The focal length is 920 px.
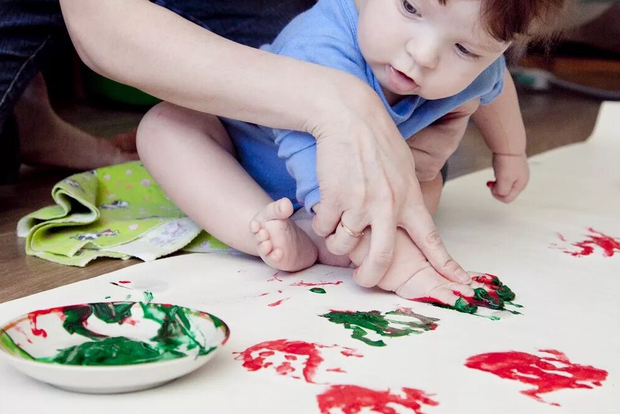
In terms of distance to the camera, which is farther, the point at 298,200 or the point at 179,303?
the point at 298,200

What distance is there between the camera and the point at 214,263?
1.01 m

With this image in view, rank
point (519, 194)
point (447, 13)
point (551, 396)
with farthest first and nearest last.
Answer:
point (519, 194) > point (447, 13) > point (551, 396)

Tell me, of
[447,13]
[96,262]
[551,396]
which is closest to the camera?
[551,396]

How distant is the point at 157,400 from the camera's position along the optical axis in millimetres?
664

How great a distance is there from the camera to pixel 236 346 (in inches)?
30.2

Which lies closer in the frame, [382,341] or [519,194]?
[382,341]

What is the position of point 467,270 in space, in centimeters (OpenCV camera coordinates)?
(17, 7, 101)

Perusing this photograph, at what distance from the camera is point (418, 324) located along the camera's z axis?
833 millimetres

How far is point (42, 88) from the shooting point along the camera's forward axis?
4.79ft

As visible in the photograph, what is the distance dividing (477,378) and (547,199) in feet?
2.37

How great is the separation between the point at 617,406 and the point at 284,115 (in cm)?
41

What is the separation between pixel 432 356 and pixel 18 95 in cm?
72

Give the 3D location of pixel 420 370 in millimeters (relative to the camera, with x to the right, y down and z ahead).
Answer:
(87, 128, 727)

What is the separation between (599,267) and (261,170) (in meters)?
0.40

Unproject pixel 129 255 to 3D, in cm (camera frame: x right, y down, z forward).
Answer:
(-20, 5, 104)

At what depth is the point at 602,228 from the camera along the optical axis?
1213 millimetres

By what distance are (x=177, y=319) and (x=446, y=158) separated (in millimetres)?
485

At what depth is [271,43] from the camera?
51.2 inches

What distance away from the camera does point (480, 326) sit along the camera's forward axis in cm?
83

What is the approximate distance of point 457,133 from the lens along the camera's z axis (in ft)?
3.60

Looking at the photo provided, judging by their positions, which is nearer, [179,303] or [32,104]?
[179,303]

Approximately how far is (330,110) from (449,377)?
0.29 metres
